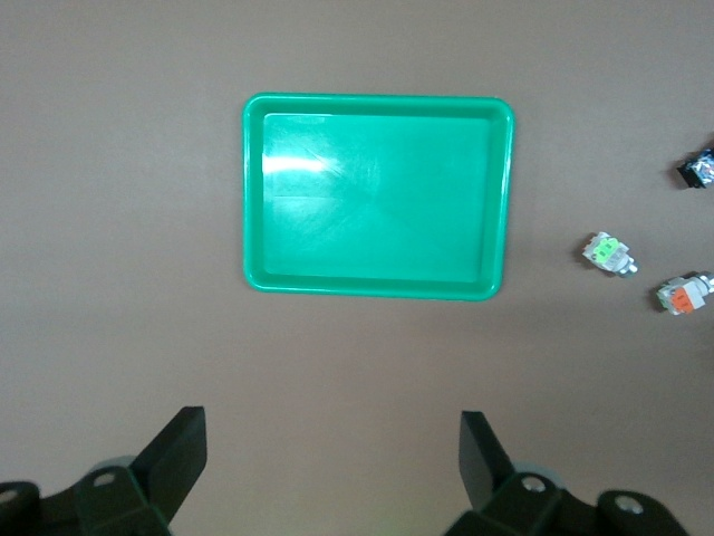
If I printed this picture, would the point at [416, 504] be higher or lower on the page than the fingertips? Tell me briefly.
In the picture, the point at [416, 504] appears lower than the fingertips.

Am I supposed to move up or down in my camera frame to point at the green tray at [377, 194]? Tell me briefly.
Go up to aim at the green tray.

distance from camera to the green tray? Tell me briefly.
About 57.3 cm.

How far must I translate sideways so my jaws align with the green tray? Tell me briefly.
3.2 cm right.

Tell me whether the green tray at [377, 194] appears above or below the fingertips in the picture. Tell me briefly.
In the picture, the green tray at [377, 194] is above the fingertips.

